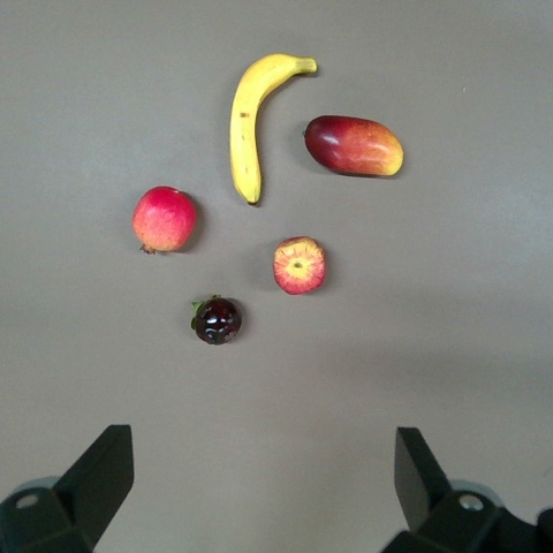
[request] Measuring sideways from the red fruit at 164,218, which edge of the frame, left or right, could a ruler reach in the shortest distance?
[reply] Left
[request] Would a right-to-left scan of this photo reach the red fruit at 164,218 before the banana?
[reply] No
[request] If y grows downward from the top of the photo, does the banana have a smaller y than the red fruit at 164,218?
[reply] Yes
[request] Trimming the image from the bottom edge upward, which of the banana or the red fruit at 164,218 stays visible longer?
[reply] The banana
